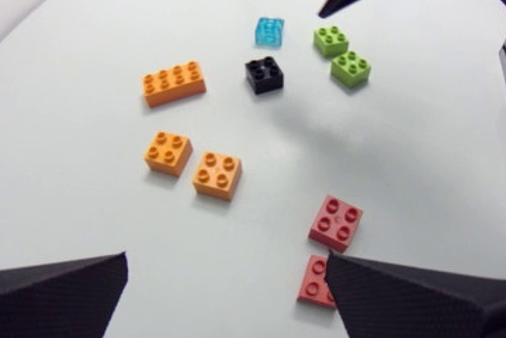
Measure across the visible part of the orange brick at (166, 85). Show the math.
True size: about 6.0 cm
Edges: (144, 92), (201, 75)
Size in the image = sqrt((201 - 144)^2 + (92 - 75)^2) = 59 px
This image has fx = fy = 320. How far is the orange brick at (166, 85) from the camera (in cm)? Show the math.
Depth = focal length * true size / size in the image = 320 * 6.0 / 59 = 32.5 cm
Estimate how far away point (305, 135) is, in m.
0.29
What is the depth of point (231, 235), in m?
0.25
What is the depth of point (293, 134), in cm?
28.8
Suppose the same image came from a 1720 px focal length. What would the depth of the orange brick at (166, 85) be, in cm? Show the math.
Depth = focal length * true size / size in the image = 1720 * 6.0 / 59 = 174.9 cm
